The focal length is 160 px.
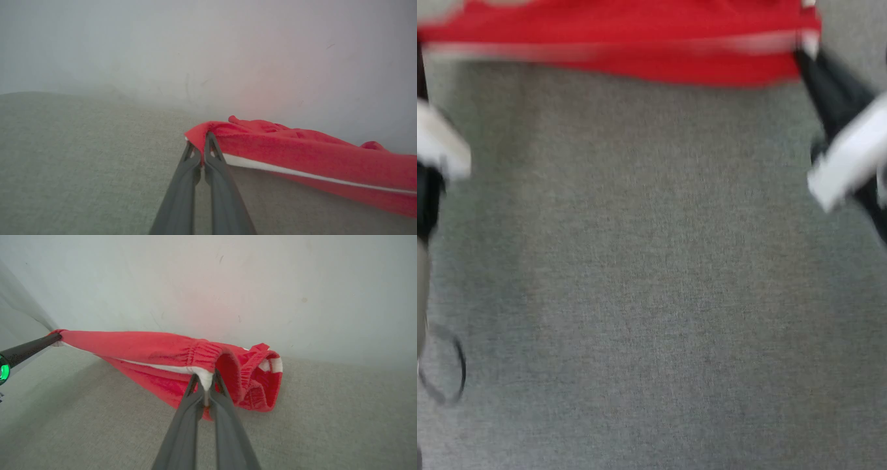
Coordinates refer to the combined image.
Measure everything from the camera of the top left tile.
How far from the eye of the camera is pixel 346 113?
1.183ft

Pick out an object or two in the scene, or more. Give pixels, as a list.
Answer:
- garment (309,156)

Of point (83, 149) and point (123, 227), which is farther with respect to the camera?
point (83, 149)

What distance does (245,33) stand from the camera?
0.876ft

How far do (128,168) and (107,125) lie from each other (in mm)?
78

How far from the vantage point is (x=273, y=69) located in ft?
1.000

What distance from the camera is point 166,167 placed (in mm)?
183

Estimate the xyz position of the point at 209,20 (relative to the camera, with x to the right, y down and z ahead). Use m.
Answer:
(0.004, -0.152, 0.258)

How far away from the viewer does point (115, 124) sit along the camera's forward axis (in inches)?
8.66

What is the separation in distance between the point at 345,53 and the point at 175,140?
1.059 feet

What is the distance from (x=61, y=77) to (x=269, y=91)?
0.481 meters

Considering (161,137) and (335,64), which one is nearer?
(161,137)

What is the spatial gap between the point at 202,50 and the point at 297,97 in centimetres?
22.6

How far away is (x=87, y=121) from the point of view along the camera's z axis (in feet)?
0.703

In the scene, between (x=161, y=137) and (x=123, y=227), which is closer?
(x=123, y=227)

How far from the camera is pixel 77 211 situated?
13.3 cm

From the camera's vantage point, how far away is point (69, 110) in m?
0.224

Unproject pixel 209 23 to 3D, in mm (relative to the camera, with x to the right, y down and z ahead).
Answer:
(4, -149, 262)
